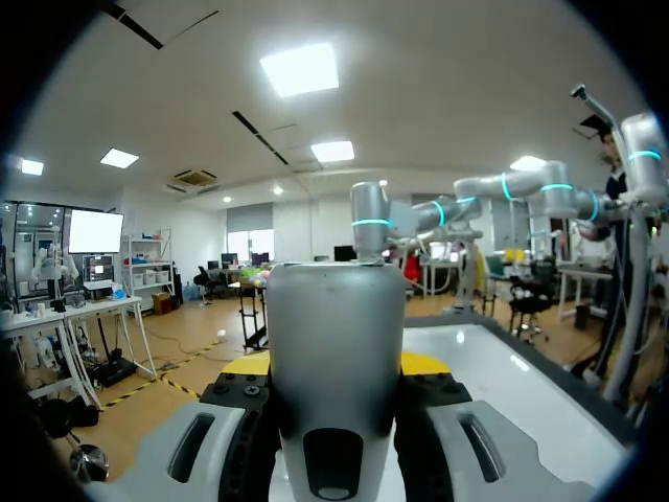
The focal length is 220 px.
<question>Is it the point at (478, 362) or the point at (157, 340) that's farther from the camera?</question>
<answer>the point at (157, 340)</answer>
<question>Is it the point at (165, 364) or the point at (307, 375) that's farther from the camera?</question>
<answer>the point at (165, 364)</answer>
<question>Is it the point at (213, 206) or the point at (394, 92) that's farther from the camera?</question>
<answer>the point at (213, 206)</answer>
